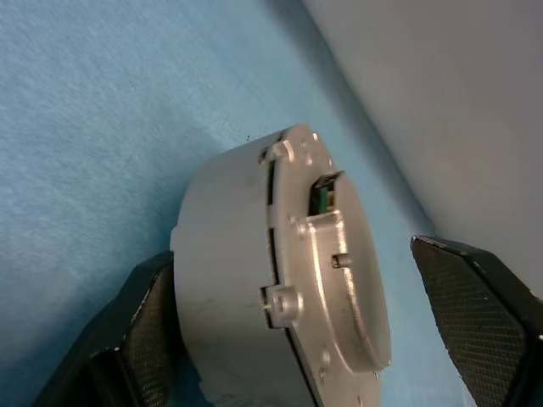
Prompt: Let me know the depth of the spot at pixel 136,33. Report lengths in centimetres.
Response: Roughly 12 centimetres.

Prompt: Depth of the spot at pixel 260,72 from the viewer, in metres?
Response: It's 0.19 metres away.

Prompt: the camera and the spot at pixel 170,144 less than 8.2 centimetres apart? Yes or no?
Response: No

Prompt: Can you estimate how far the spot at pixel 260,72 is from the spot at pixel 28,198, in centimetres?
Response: Around 14 centimetres, point to point.

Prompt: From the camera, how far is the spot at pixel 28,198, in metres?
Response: About 0.08 metres.

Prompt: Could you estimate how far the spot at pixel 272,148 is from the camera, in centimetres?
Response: The spot at pixel 272,148 sits about 8 centimetres away.

